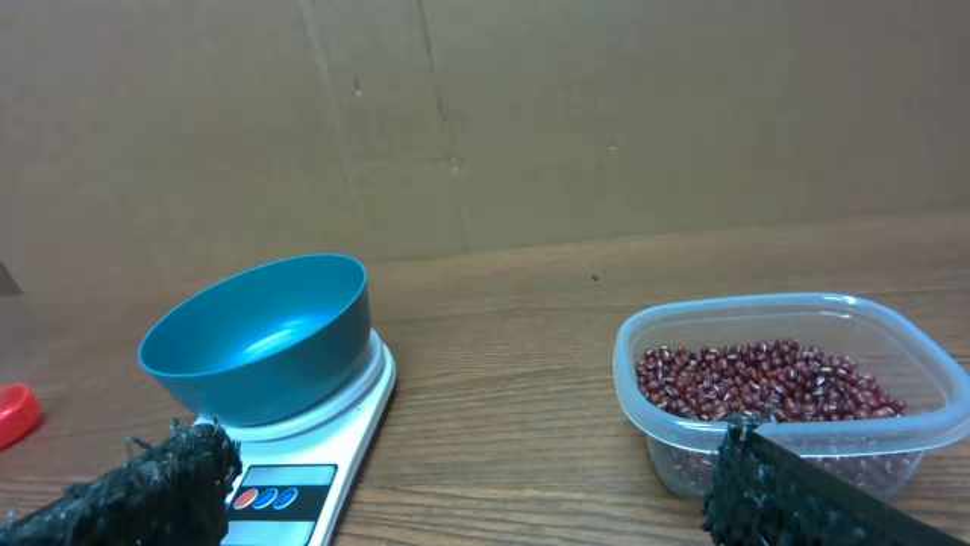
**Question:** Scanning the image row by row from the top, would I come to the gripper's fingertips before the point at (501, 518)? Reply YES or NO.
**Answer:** YES

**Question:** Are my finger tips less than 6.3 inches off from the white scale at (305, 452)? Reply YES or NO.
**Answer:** NO

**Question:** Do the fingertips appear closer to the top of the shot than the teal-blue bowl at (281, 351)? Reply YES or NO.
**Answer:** NO

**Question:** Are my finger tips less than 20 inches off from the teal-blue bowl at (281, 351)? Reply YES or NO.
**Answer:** YES

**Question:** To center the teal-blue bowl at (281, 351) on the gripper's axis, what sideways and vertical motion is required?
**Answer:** 4.9 inches left, 3.9 inches down

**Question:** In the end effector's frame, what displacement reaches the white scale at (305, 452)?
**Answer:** 4.8 inches left, 7.1 inches down, 7.1 inches forward

